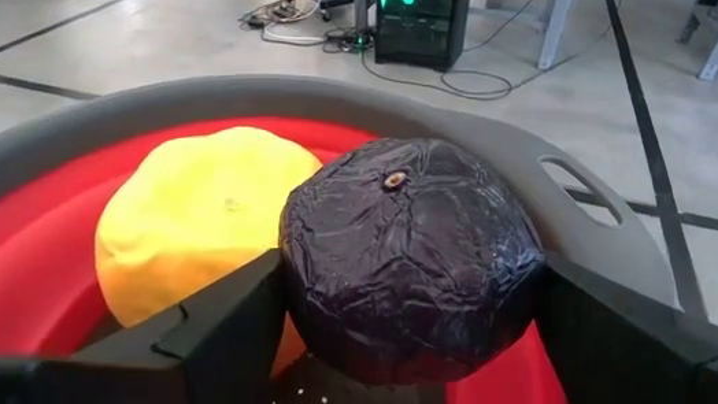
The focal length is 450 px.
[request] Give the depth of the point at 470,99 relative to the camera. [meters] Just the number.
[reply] 2.26
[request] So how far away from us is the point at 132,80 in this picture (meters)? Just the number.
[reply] 2.45
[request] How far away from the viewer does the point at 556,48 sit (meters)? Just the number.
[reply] 2.50
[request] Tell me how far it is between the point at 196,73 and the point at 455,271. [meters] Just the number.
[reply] 2.70
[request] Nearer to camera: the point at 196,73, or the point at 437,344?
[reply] point at 437,344
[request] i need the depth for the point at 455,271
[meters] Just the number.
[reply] 0.09
